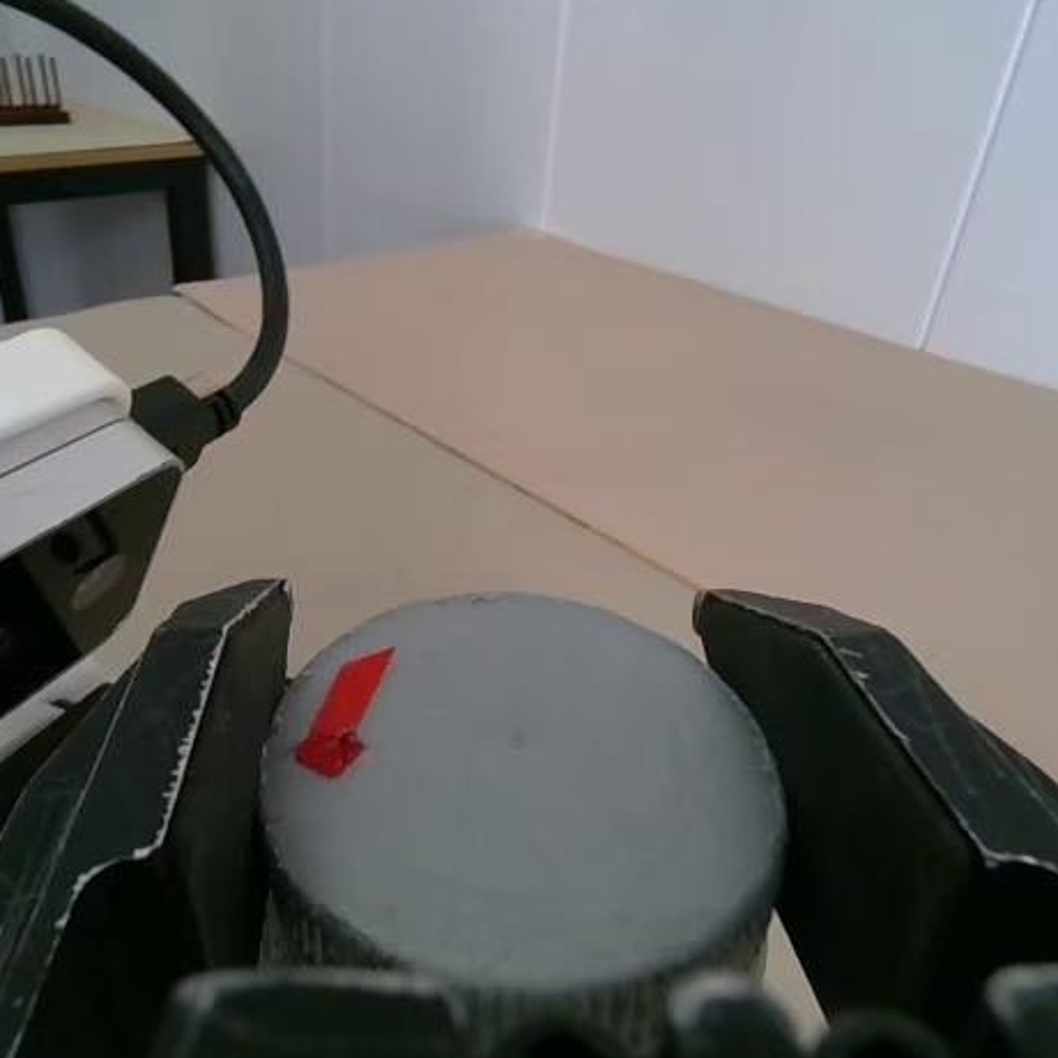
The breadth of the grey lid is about 44 mm.
